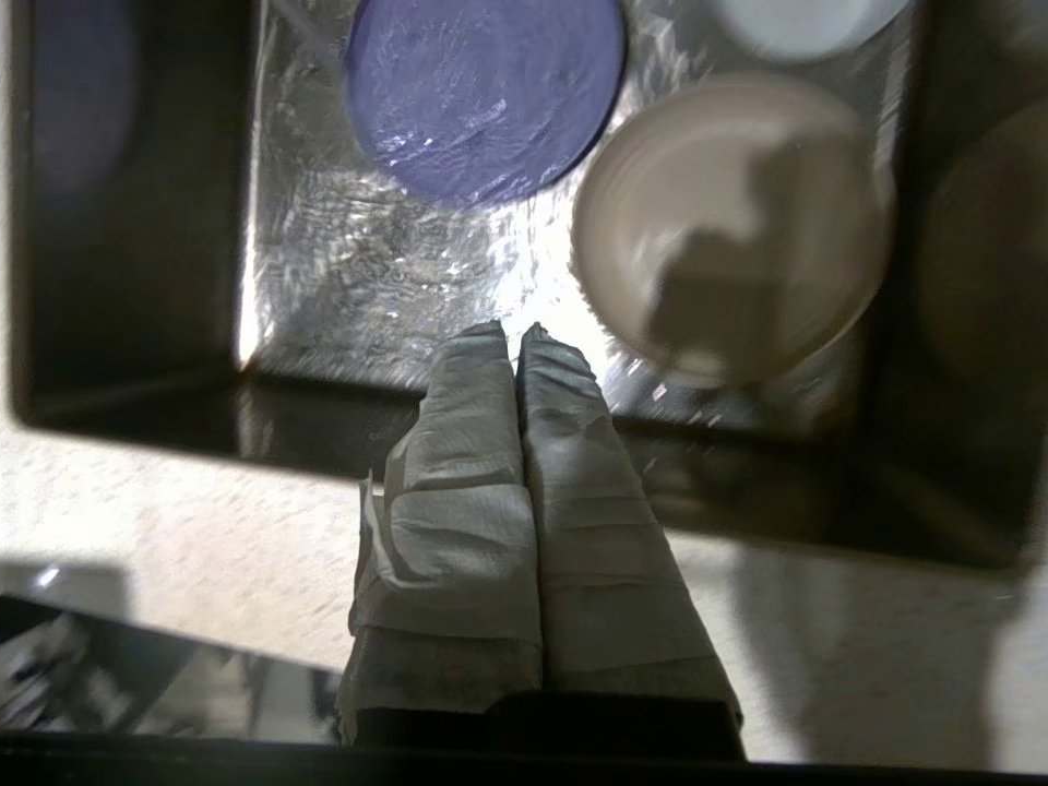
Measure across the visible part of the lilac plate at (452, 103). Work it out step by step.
Physical size ≈ 19.7 cm
Opposite edges: (345, 103), (615, 103)
Apparent size = 615 - 345 = 270 px
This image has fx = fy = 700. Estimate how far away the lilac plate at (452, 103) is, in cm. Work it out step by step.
Distance = focal length * physical size / apparent size = 700 * 19.7 / 270 = 51.1 cm
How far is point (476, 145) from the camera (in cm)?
50.9
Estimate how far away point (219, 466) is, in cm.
36.0
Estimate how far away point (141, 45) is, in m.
0.457
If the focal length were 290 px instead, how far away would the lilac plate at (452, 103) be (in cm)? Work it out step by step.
Distance = focal length * physical size / apparent size = 290 * 19.7 / 270 = 21.2 cm
